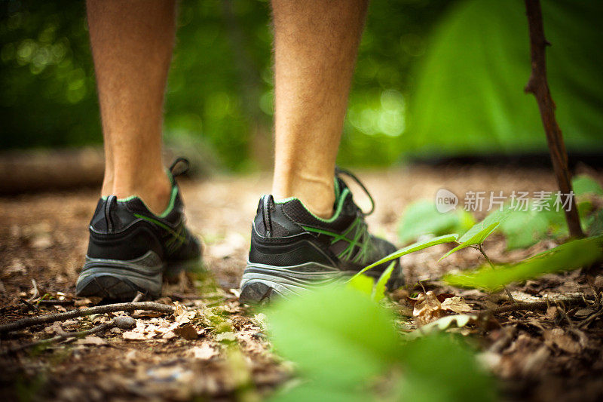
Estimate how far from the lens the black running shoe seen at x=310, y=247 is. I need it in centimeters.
~50.6 cm
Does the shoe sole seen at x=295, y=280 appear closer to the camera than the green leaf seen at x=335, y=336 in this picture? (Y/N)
N
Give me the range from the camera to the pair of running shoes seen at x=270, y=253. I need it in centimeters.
~49.6 cm
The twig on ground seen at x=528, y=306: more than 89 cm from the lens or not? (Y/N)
N
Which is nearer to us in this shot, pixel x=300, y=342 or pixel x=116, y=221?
pixel x=300, y=342
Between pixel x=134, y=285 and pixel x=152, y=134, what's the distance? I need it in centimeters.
~18.3 cm
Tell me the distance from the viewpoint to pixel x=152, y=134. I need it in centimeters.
~56.7 cm
